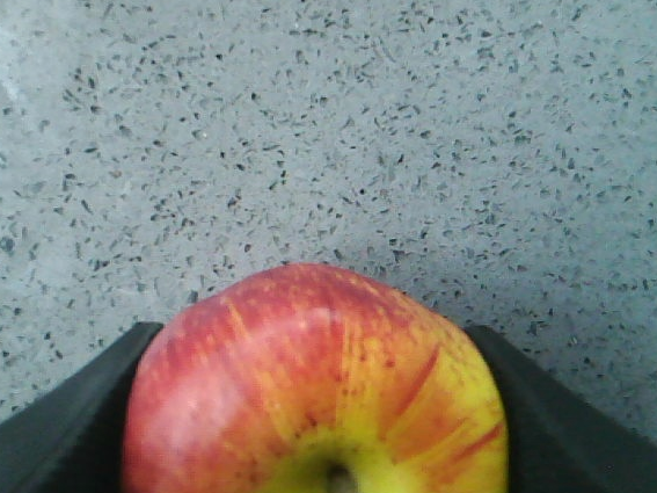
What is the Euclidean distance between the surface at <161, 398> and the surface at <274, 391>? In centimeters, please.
Just about 1.6 cm.
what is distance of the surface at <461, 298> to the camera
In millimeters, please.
Estimated at 160 mm.
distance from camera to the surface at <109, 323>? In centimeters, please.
14.8 cm, roughly.
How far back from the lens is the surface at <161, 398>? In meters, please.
0.083 m, roughly.
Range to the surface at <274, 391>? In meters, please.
Estimated at 0.081 m.
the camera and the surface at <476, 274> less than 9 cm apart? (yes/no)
No
